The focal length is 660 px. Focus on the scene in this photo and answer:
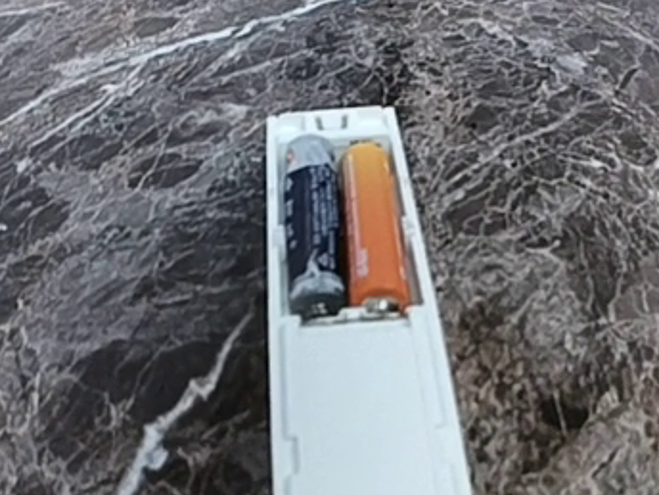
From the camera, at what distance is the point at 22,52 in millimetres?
224

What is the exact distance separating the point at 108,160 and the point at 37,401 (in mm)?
75

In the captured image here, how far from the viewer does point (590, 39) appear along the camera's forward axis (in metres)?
0.212

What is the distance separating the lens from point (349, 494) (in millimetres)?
90

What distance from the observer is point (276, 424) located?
0.098m

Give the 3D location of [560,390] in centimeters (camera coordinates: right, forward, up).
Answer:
(4.6, 12.3, -2.8)

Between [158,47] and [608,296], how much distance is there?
16.4 cm

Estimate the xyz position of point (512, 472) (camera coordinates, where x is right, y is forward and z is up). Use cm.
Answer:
(3.4, 11.2, -4.1)

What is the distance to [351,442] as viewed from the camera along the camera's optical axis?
0.095 meters

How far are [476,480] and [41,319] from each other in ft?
0.331

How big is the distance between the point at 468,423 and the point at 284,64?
129 mm

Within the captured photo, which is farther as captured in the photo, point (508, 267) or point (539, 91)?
point (539, 91)

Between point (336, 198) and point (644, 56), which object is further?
point (644, 56)

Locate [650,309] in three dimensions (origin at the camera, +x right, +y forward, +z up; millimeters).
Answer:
(72, 135, -12)

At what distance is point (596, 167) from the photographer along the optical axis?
167 mm

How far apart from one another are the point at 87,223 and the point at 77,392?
49 millimetres

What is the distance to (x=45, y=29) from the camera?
234 millimetres

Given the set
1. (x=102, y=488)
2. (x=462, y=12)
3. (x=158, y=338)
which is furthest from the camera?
(x=462, y=12)

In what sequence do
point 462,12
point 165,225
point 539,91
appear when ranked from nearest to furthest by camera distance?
point 165,225 → point 539,91 → point 462,12

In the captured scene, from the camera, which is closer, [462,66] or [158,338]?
[158,338]

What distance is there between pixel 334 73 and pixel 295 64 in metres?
0.013

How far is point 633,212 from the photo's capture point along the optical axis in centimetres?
15.5

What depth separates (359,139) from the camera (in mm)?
145
